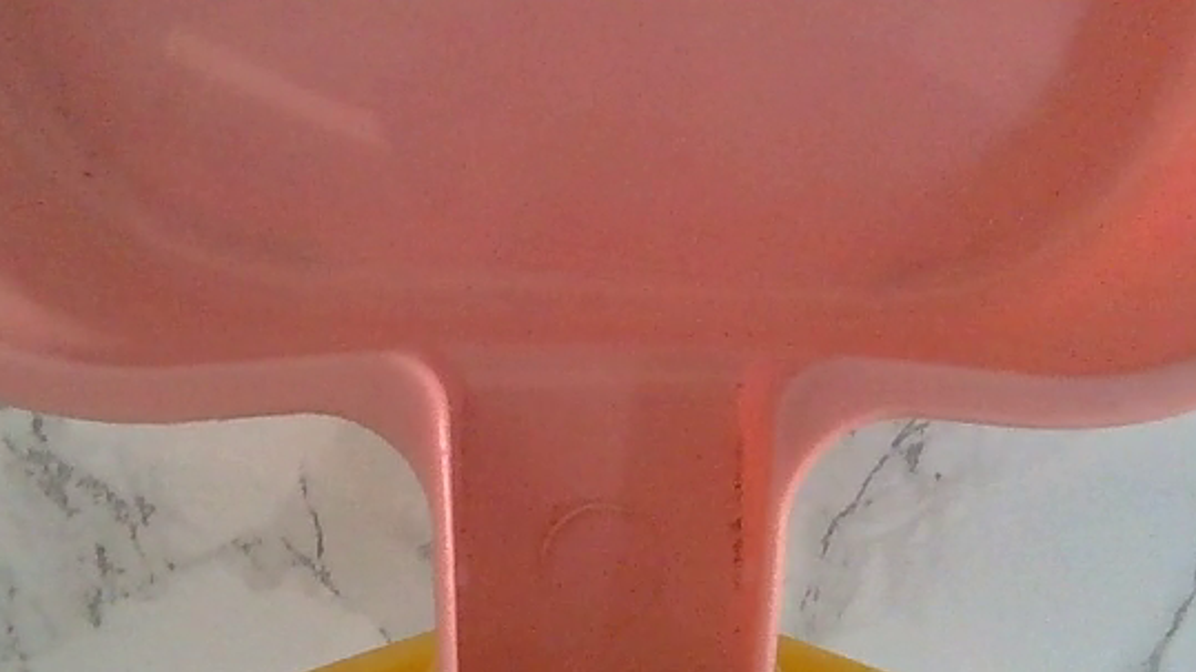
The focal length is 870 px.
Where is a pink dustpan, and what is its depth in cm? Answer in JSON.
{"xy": [553, 145], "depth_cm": 9.1}
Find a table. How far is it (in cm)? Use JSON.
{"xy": [154, 544], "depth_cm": 11.1}
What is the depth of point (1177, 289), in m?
0.072
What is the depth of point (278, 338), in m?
0.079
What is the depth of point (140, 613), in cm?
11.5
